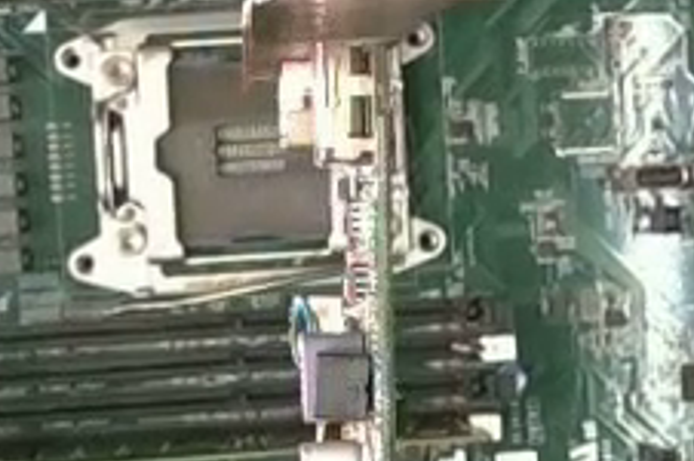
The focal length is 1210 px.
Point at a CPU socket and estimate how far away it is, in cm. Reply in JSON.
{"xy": [210, 207], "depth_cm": 33.0}
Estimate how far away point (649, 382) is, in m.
0.336
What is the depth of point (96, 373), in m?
0.331
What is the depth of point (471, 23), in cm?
33.2
